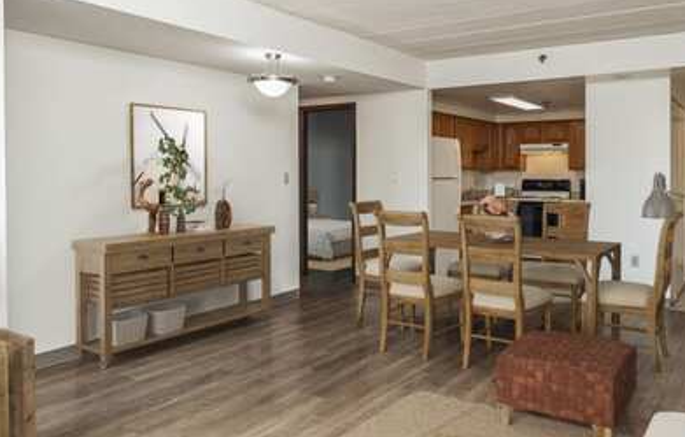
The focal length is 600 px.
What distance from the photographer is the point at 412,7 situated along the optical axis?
427 centimetres

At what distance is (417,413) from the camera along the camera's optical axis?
3286 millimetres

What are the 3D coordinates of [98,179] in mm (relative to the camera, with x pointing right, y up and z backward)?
(-1762, 294, -4613)

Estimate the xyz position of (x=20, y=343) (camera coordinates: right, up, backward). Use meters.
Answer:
(-1.36, -0.52, -2.77)

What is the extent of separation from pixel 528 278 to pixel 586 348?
1623mm

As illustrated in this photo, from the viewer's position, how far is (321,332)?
4.93 meters

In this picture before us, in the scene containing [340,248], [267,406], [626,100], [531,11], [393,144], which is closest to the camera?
[267,406]

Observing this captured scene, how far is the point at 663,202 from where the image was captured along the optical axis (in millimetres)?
3651

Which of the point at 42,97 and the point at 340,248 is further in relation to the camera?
the point at 340,248

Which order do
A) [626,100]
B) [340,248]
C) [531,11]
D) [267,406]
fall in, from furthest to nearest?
[340,248], [626,100], [531,11], [267,406]

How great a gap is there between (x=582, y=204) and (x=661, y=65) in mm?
2081

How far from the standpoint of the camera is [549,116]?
8.47 meters

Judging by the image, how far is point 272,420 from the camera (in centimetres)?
328

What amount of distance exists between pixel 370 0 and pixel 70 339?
319 centimetres

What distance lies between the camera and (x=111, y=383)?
3.93 m

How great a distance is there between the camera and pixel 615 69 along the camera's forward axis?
502cm

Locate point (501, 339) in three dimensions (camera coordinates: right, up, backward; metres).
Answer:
(1.12, -0.84, -4.11)

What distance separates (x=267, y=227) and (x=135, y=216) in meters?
1.05

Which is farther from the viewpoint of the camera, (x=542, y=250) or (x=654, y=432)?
(x=542, y=250)

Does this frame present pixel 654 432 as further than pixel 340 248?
No

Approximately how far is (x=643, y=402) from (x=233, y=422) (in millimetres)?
2259

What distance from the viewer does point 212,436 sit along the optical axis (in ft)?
10.2

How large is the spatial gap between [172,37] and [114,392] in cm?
227
